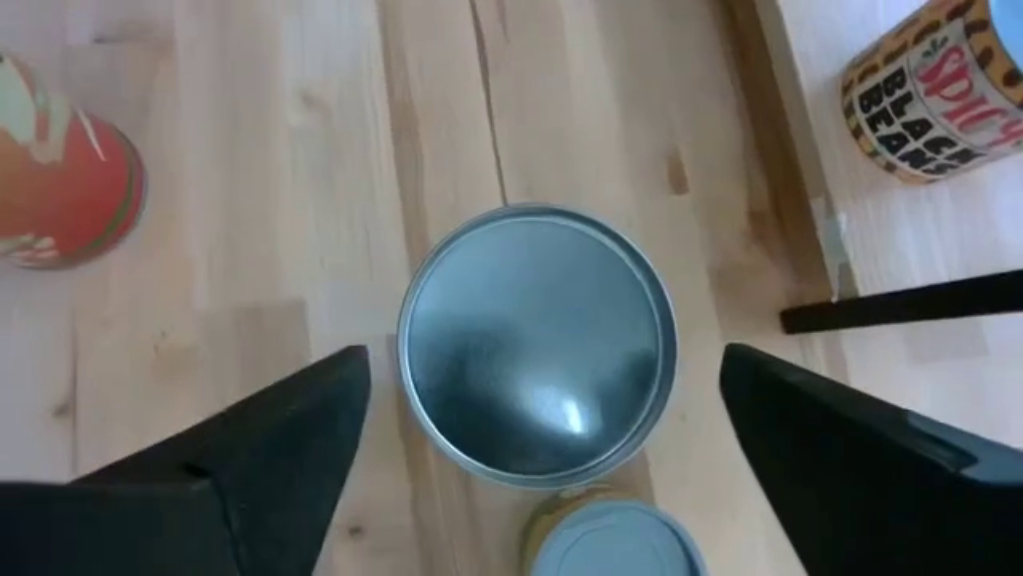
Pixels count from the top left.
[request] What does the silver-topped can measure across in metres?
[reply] 0.071 meters
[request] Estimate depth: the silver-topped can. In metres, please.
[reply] 0.133 meters
